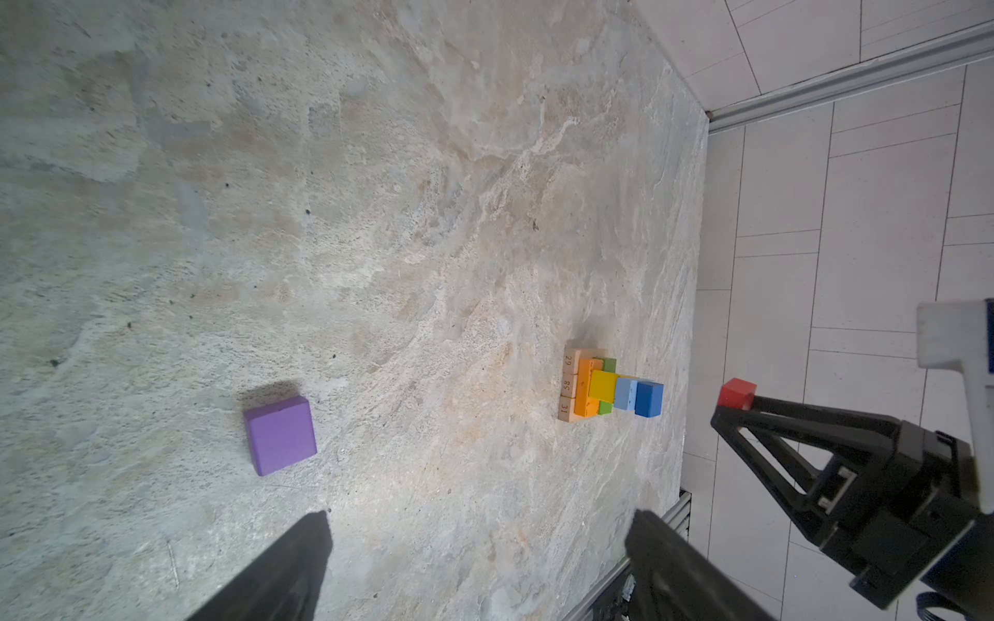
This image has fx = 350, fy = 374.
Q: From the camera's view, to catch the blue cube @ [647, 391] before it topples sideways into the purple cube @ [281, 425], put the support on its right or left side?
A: left
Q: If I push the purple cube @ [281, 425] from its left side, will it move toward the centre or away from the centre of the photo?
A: toward the centre
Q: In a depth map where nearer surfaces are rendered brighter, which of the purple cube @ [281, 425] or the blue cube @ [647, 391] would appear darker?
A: the blue cube
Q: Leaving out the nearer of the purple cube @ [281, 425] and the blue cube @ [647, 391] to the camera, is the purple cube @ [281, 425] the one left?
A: no
